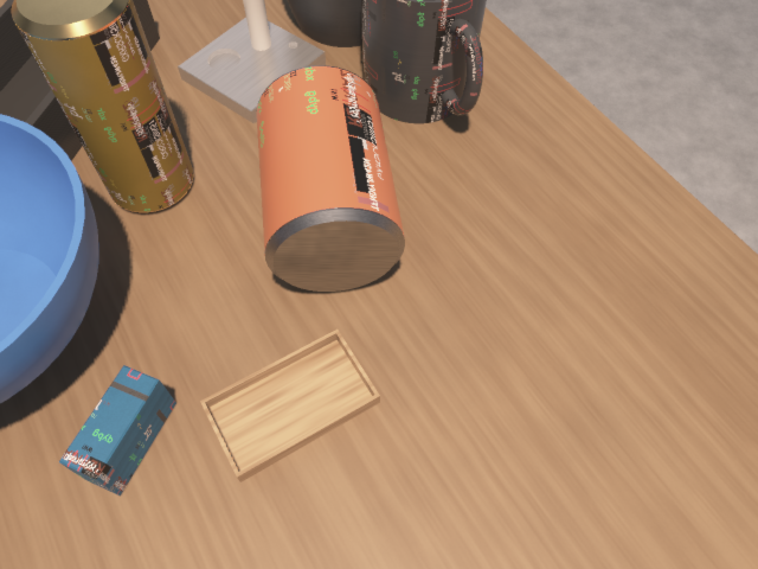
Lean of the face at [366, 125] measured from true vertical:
48 deg
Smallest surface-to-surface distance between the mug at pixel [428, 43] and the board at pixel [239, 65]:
32mm
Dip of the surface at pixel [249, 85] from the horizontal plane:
0 deg
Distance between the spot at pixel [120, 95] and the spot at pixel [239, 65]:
147mm
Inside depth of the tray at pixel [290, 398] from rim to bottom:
8mm
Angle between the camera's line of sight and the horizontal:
59 deg
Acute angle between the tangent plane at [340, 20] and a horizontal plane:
80 deg
